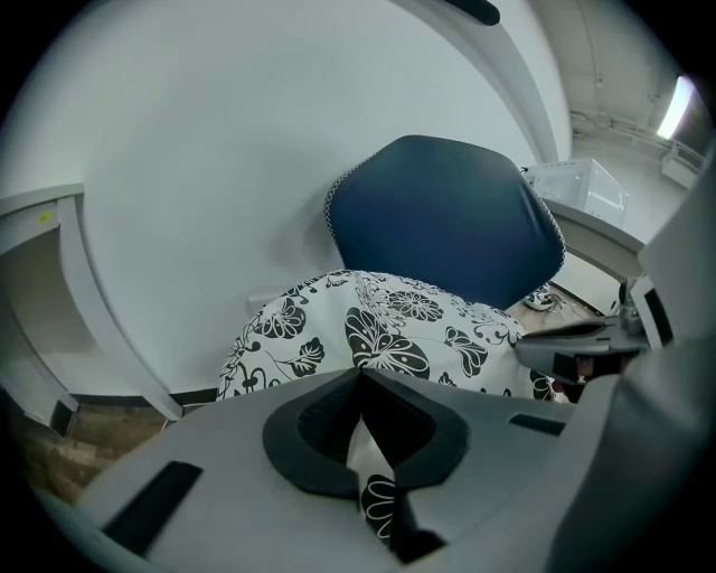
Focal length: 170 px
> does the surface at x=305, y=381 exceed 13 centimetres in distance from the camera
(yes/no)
No.
